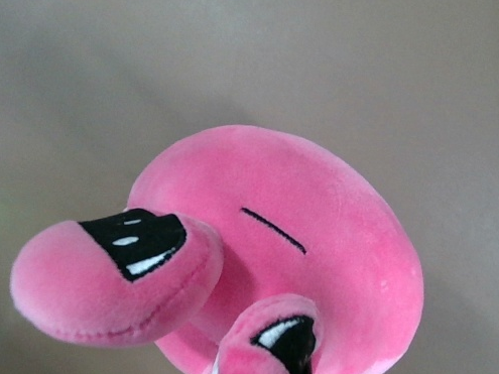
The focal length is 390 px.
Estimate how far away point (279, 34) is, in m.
0.52
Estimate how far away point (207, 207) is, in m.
0.16
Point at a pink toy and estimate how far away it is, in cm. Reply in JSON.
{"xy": [254, 255], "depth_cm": 15.4}
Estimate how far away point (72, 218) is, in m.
0.61
